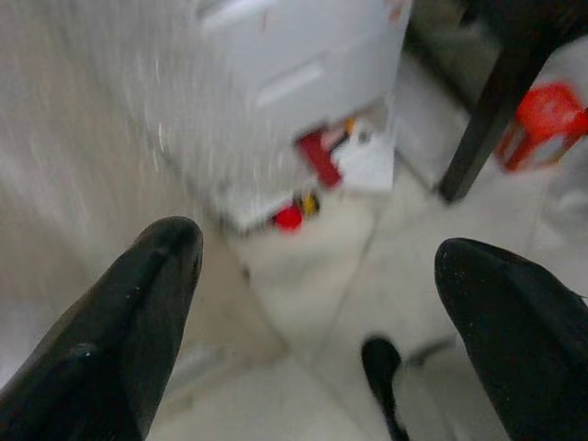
Input: Do you have the red clutter in sight? Answer in JSON.
Output: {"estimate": true}
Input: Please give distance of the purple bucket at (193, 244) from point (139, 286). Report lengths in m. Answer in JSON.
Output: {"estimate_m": null}
Input: Report the depth value at point (133, 319). Report lengths in m. Answer in JSON.
Output: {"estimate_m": 0.062}
Input: quick check: point (82, 314) or point (352, 158) closer to cam? Answer in JSON.
Output: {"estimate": "point (82, 314)"}
